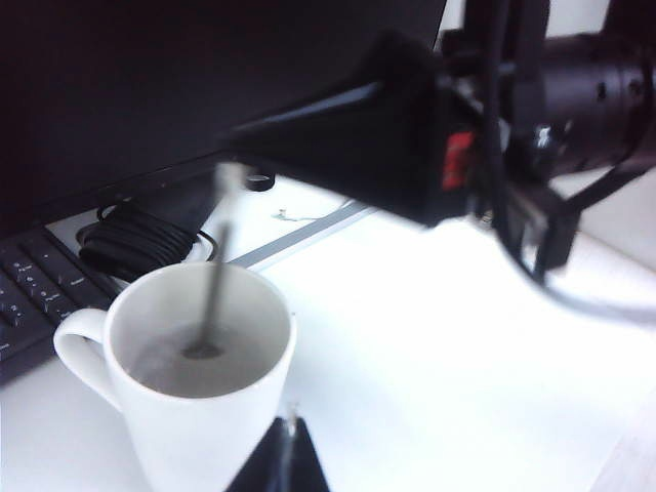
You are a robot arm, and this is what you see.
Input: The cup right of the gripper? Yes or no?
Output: no
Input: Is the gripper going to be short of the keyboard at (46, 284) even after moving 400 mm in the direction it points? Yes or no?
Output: no
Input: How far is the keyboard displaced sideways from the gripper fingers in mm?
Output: 192 mm left
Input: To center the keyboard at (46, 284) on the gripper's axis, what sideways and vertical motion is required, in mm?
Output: 192 mm left / 99 mm down
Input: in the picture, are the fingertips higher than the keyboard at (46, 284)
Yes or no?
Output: no
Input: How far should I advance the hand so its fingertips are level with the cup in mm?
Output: roughly 71 mm
